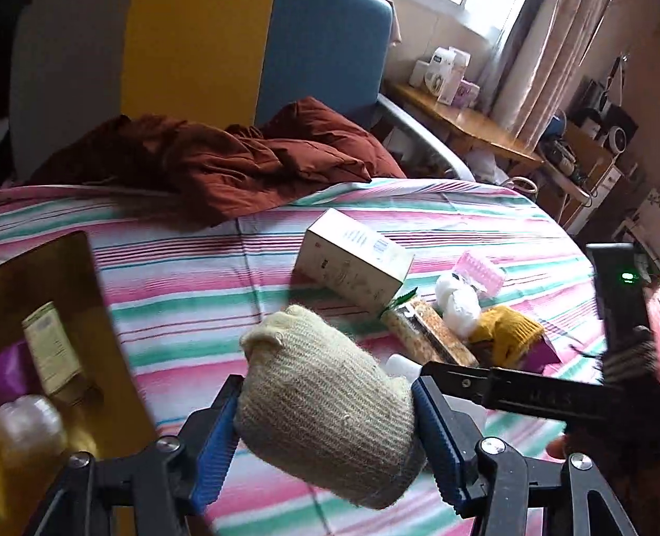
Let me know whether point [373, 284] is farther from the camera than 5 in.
yep
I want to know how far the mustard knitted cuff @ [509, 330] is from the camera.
The estimated depth of the mustard knitted cuff @ [509, 330] from the camera is 27.2 cm.
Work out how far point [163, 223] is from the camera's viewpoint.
Point [163, 223] sits 31.2 cm from the camera.
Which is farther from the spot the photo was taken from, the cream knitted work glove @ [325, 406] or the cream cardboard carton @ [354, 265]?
Between the cream knitted work glove @ [325, 406] and the cream cardboard carton @ [354, 265], the object deeper in the scene is the cream cardboard carton.
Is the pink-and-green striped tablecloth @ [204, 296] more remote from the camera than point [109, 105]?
nope
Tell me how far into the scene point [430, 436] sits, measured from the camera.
Point [430, 436] sits 8.3 cm from the camera.
